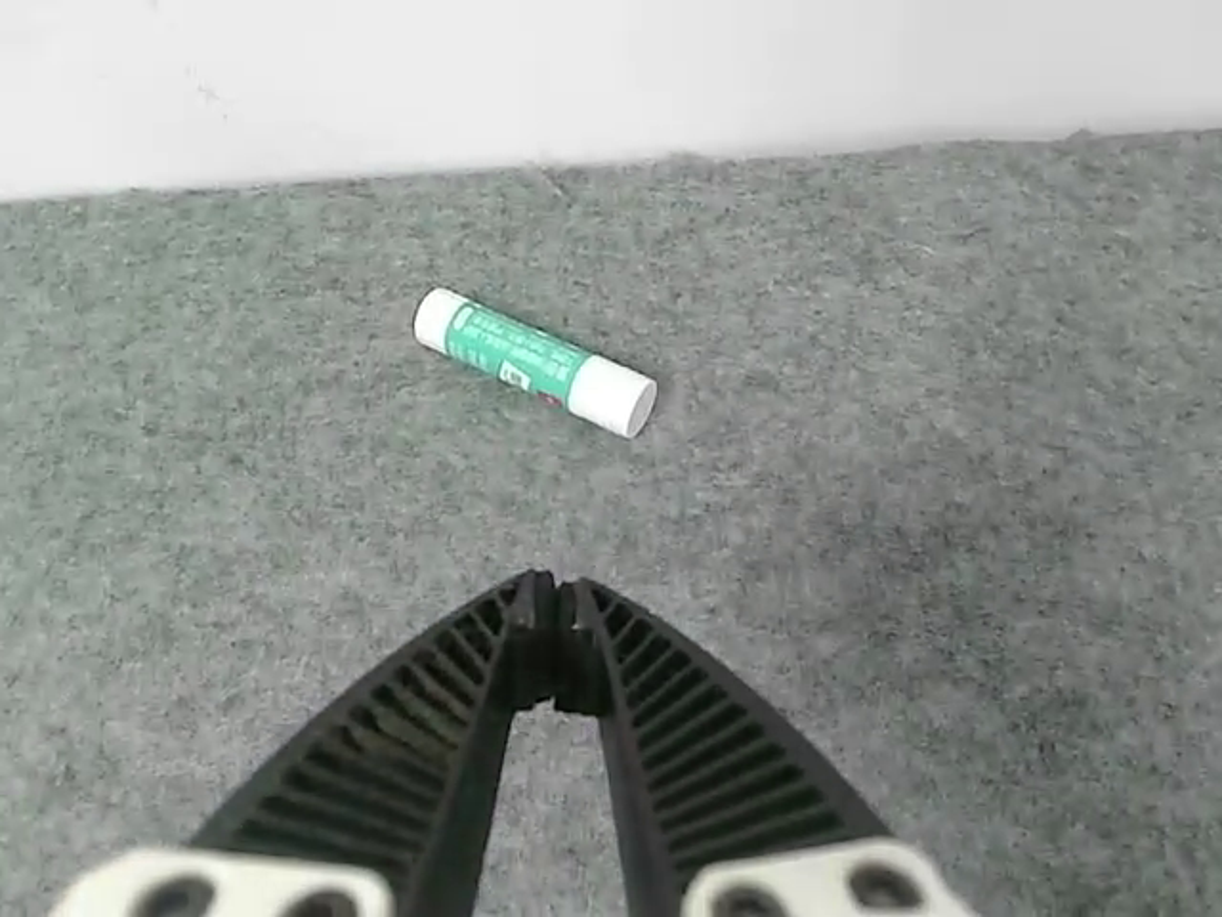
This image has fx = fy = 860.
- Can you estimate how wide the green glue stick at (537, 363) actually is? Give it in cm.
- Probably around 2.0 cm.
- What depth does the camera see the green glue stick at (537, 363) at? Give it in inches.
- Estimated at 11.0 in.
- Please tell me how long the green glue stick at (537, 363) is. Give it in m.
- It measures roughly 0.088 m.
